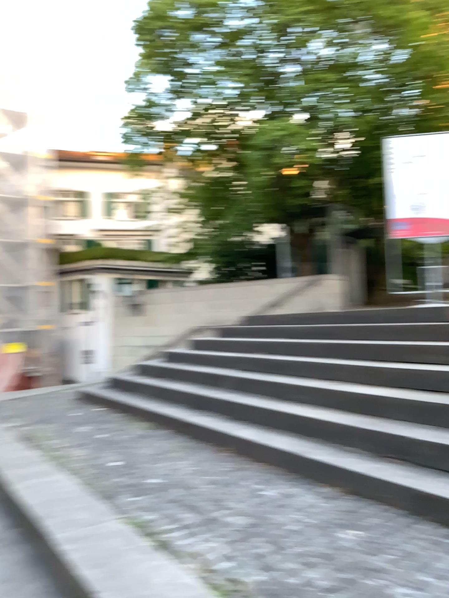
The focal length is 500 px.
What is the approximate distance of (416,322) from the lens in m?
4.77

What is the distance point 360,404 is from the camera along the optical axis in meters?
3.65

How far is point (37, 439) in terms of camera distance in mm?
4332

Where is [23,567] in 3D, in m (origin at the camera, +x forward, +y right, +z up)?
(2.34, -0.93, -1.28)

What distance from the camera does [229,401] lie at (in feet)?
15.4

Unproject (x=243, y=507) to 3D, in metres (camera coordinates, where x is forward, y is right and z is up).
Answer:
(2.58, 0.10, -1.11)

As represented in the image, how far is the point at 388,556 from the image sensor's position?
200 centimetres

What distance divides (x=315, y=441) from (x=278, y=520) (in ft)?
3.48

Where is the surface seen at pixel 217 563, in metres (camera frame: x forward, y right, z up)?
(2.01, -0.02, -1.09)

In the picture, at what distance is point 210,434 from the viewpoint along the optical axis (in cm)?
416

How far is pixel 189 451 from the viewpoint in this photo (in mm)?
3717

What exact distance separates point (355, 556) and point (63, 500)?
169 cm

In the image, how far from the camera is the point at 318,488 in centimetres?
282

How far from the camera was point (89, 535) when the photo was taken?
234 cm

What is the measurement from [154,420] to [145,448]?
1039mm

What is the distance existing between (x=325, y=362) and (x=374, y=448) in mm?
1734
